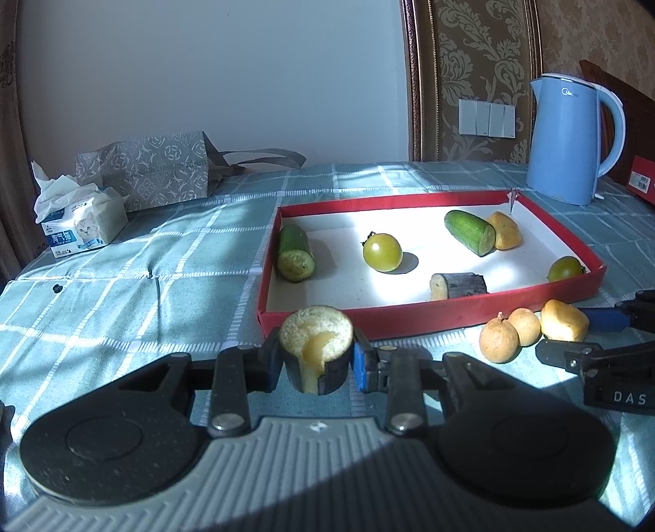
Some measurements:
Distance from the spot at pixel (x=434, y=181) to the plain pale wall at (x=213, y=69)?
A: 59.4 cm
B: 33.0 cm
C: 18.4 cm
A

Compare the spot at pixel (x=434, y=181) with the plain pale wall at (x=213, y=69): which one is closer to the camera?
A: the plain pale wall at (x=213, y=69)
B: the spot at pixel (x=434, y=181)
B

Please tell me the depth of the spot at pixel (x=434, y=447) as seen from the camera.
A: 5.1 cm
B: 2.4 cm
A

